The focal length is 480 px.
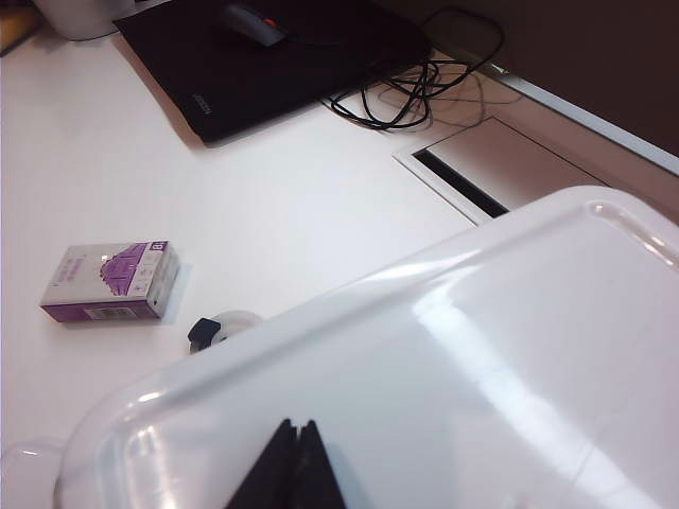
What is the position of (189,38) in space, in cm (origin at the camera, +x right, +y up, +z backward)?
(-19.1, 26.3, -59.4)

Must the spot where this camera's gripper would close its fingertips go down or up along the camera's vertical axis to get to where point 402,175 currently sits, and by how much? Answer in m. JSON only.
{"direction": "up", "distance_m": 0.105}

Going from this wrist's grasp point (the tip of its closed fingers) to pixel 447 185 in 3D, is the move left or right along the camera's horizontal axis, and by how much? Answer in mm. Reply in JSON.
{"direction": "right", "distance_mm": 95}

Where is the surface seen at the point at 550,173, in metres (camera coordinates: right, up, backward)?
(0.172, 0.067, -0.407)

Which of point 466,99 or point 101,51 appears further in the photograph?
point 101,51

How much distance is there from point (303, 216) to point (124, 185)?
0.18 m

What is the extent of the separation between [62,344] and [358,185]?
25.4 cm

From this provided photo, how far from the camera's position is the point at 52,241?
0.41 meters

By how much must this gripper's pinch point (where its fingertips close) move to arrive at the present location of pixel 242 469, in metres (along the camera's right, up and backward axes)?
(-0.020, -0.024, -0.041)

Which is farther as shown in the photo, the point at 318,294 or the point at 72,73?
the point at 72,73

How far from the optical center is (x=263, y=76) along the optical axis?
1.689 ft

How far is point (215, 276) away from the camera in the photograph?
1.191 feet

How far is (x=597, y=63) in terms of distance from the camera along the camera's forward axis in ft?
1.25

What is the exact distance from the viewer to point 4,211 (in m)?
0.44

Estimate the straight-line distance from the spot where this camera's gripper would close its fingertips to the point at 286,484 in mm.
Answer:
10

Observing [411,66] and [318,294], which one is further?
[411,66]

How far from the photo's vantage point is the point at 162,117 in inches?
20.72

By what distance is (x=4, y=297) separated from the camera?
1.204ft

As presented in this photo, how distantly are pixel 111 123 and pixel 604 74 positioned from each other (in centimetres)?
47.9

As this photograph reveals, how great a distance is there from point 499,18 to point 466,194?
18.4 centimetres

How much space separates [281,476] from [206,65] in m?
0.54

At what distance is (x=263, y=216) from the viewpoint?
1.321 ft

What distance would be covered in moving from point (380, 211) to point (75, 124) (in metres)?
0.37

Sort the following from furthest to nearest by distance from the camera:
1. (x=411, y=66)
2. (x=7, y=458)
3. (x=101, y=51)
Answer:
(x=101, y=51)
(x=411, y=66)
(x=7, y=458)

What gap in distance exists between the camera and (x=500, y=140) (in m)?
0.44

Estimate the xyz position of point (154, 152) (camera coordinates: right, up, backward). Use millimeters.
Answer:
(-190, 100, -481)

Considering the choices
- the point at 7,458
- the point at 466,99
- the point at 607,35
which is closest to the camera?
the point at 7,458
